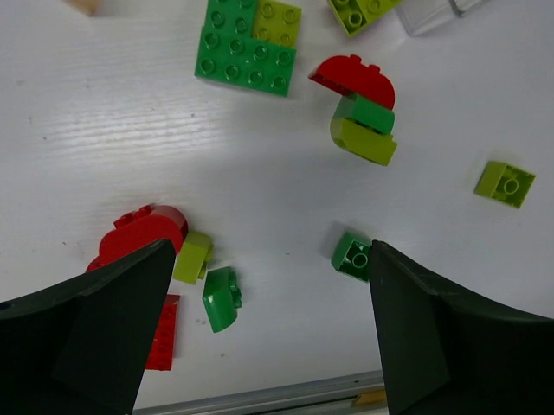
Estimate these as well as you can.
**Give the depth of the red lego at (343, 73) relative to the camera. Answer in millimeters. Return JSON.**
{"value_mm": 238}

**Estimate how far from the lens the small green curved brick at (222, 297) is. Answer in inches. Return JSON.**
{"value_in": 10.3}

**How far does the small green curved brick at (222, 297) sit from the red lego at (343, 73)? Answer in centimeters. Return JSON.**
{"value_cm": 18.7}

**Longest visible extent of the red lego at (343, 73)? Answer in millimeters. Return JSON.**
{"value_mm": 57}

